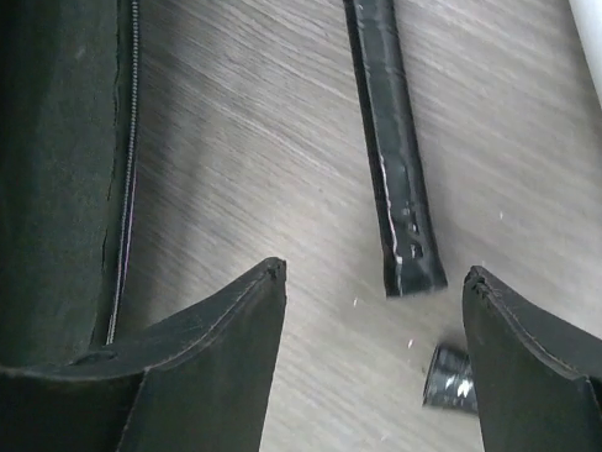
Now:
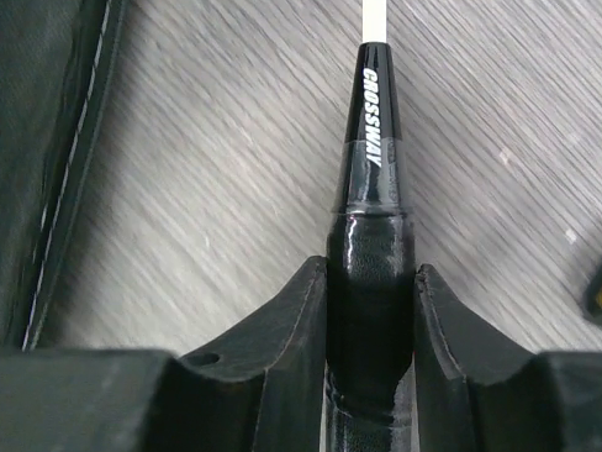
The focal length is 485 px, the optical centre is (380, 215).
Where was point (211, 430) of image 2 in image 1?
on the gripper
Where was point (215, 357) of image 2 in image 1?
on the gripper
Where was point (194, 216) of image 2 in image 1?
hidden
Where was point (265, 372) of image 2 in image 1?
on the gripper
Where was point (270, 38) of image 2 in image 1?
[203, 265]
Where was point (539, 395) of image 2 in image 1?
on the gripper
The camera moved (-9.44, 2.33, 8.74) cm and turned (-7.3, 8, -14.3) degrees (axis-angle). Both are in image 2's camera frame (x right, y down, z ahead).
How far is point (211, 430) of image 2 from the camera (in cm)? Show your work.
Match in image 1: it moves with the camera, so can't triangulate
Depth by eye ≈ 4.8 cm
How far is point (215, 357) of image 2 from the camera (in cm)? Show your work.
Match in image 1: it moves with the camera, so can't triangulate
Depth by eye ≈ 7.5 cm
